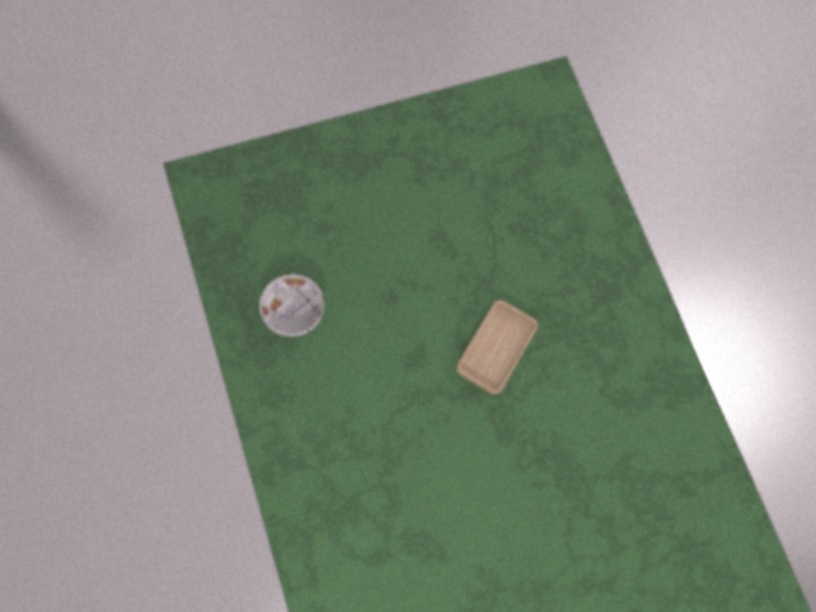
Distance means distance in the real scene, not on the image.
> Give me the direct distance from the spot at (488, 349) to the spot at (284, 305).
about 231 mm
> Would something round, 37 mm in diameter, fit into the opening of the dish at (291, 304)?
yes
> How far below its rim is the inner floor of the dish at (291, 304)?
about 20 mm
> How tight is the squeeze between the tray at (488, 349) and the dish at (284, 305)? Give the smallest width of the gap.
about 157 mm
